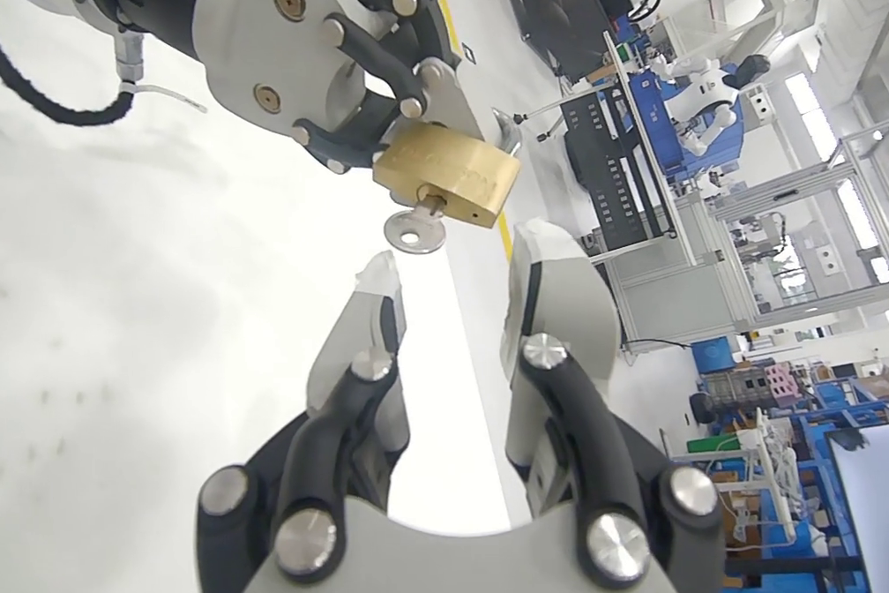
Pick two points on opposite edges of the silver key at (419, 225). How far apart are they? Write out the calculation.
Actual size ≈ 2.2 cm
Endpoints: (384, 226), (443, 225)
Size in pixels = √((443 - 384)² + (226 - 225)²) = 59 px
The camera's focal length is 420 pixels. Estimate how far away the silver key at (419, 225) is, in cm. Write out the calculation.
Depth = focal length × actual size / size in pixels = 420 × 2.2 / 59 = 15.7 cm
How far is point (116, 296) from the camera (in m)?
0.260
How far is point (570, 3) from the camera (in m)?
3.724
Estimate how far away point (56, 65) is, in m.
0.266
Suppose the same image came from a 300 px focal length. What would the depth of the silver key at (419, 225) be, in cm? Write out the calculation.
Depth = focal length × actual size / size in pixels = 300 × 2.2 / 59 = 11.2 cm
